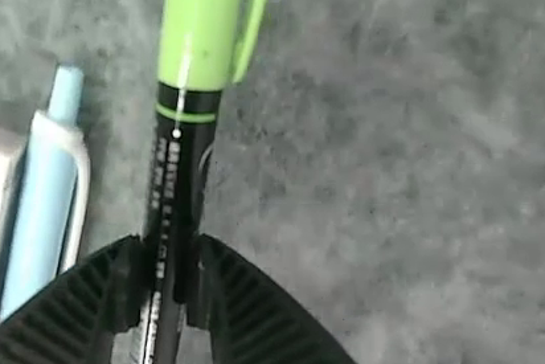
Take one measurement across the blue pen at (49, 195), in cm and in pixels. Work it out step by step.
Actual size ≈ 1.4 cm
Edge pixels: (21, 191), (86, 202)
Apparent size = √((86 - 21)² + (202 - 191)²) = 66 px
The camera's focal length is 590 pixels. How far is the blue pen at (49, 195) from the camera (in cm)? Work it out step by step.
Distance from the camera = focal length · actual size / apparent size = 590 · 1.4 / 66 = 12.5 cm
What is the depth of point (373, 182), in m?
0.132
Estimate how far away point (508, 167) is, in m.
0.131
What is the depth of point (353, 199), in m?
0.134
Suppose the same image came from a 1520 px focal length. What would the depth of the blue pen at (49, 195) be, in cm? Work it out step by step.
Distance from the camera = focal length · actual size / apparent size = 1520 · 1.4 / 66 = 32.2 cm
